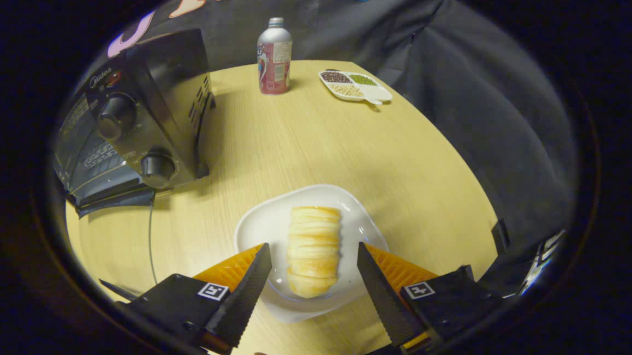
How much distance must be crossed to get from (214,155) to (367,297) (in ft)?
0.898

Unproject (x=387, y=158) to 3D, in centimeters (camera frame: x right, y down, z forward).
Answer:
(10.9, -3.4, 25.9)

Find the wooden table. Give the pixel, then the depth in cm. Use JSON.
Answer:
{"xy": [412, 177], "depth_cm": 24.4}

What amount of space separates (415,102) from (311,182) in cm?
65.4

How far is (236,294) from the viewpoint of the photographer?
0.064 meters

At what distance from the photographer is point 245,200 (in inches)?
7.45

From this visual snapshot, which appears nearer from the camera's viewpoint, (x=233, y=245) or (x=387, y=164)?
(x=233, y=245)

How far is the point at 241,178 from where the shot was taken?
0.669 feet

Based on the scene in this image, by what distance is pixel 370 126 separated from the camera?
29.9 cm

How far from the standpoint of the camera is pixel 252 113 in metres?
0.274

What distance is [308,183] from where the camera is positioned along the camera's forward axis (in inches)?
8.44

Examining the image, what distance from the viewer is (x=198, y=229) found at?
15.8 centimetres

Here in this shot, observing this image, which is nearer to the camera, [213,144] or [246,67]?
[213,144]

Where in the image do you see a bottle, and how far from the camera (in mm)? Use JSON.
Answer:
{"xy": [275, 56], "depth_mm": 247}

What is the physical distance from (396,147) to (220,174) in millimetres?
271

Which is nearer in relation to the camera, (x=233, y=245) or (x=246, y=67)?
(x=233, y=245)

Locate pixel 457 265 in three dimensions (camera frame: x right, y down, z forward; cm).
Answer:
(20.5, 14.6, 16.6)

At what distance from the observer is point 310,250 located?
0.471 feet

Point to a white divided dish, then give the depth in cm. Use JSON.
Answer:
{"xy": [356, 86], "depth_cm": 34.9}

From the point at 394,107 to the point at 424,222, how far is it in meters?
0.306
